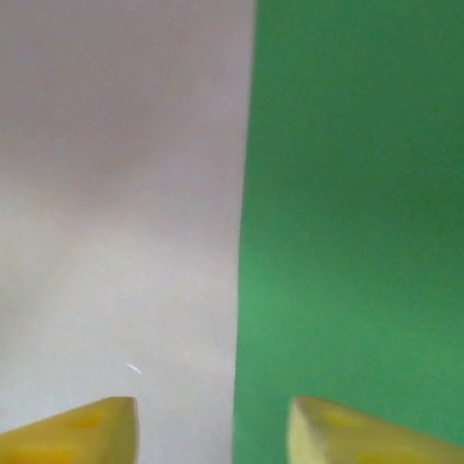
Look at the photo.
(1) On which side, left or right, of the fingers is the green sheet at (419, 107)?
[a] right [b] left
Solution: a
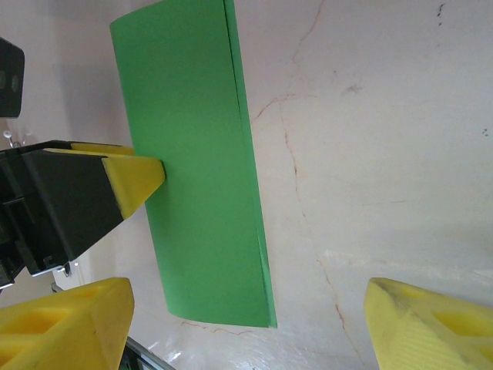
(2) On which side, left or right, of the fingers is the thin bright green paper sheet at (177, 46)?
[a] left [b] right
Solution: a
